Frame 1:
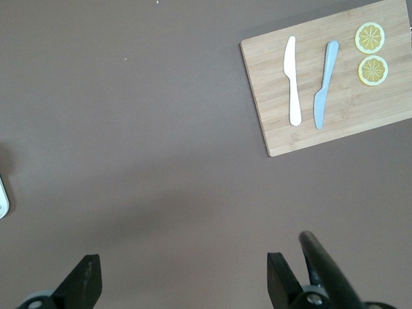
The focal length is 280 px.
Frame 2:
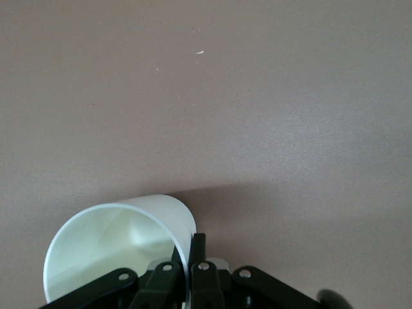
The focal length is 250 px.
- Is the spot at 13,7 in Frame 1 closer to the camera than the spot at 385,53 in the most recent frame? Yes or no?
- no
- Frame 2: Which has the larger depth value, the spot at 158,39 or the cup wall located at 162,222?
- the spot at 158,39
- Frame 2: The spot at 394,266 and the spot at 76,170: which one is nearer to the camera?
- the spot at 394,266
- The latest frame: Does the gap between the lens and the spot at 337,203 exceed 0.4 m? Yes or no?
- no
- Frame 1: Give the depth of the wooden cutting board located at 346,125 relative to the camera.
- 0.570 m
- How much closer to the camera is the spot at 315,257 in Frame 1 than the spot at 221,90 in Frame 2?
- 0.088 m
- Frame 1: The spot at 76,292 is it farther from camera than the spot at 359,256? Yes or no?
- no
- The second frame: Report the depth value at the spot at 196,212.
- 0.200 m
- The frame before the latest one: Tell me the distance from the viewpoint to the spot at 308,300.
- 0.104 m
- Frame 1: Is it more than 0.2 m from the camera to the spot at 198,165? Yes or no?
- yes
